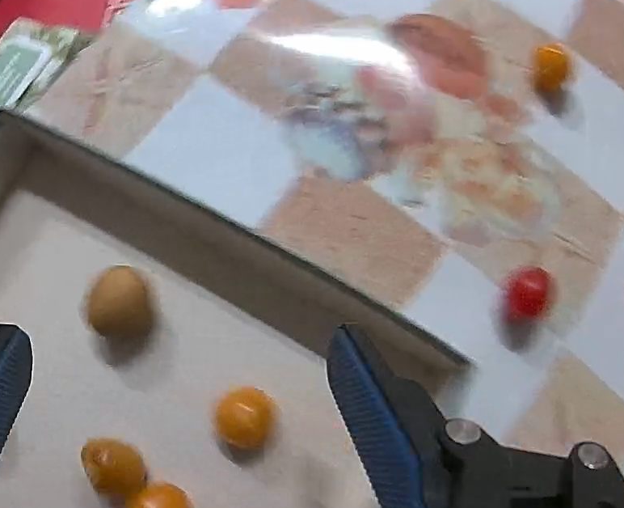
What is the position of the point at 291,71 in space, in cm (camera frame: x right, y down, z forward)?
(-0.7, -8.0, 21.0)

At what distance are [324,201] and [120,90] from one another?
10.9 centimetres

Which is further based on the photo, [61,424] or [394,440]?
[61,424]

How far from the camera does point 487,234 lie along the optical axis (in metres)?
0.194

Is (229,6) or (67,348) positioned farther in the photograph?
(229,6)

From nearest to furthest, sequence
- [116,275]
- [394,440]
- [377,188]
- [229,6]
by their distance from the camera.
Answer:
[394,440]
[116,275]
[377,188]
[229,6]

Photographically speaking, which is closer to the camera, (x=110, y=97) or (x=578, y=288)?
(x=578, y=288)

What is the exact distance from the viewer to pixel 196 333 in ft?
0.600

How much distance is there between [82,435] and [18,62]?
35.9 centimetres

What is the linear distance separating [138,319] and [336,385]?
8.8 cm

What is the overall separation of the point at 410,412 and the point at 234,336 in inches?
4.09

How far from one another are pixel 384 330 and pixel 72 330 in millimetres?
121

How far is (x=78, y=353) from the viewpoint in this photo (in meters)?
0.179

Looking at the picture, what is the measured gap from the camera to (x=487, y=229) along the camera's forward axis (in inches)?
7.65

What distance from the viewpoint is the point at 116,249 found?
0.190 m

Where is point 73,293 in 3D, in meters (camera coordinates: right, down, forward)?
(-0.096, 0.017, 0.185)

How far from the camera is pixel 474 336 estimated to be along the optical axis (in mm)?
186

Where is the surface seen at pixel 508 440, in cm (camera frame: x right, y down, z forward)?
(8.1, 7.3, 17.7)

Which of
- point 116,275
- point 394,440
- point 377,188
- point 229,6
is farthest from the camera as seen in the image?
point 229,6

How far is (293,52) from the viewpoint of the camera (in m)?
0.212

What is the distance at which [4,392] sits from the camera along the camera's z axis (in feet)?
0.280

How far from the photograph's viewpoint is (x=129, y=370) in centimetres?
17.9

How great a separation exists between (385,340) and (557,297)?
0.254ft
